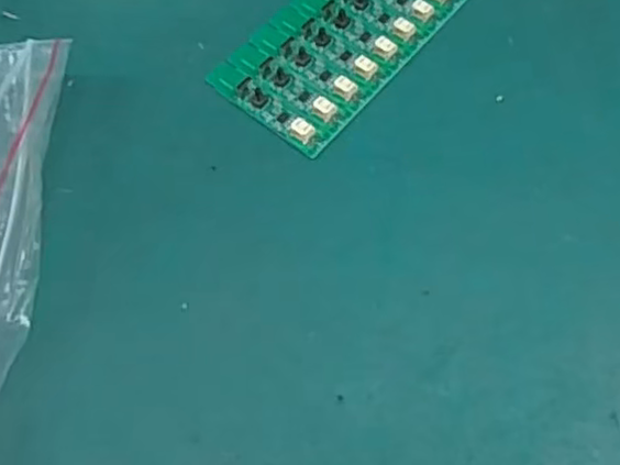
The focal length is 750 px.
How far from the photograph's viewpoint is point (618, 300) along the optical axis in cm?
27.8

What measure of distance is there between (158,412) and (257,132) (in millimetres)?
117

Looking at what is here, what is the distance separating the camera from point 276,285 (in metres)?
0.287

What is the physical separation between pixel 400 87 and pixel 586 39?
0.087 metres

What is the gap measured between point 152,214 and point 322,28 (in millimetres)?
114

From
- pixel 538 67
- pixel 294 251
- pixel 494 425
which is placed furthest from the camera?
pixel 538 67

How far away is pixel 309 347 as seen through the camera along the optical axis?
27.5 cm

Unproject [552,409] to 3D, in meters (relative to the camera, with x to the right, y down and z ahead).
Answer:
(0.082, 0.059, 0.263)

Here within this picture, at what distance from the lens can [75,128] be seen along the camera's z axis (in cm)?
31.6

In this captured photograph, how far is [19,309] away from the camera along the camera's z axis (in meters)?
0.279

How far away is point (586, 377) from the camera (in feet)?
0.876

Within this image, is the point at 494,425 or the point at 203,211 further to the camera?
the point at 203,211

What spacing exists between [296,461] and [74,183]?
0.137 m

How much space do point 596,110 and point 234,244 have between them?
0.160 meters

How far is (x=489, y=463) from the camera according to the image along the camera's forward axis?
257 millimetres

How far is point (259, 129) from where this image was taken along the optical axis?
314 mm

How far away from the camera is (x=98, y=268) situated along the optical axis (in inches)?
11.29

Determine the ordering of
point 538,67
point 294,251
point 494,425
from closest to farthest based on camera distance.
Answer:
1. point 494,425
2. point 294,251
3. point 538,67

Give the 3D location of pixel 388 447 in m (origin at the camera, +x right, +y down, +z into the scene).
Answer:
(0.026, 0.070, 0.260)

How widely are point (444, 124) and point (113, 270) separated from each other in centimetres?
14.5

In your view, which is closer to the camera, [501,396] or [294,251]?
[501,396]

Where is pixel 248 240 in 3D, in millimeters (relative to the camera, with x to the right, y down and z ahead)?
(-24, 2, 295)

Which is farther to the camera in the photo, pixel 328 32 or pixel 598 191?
pixel 328 32
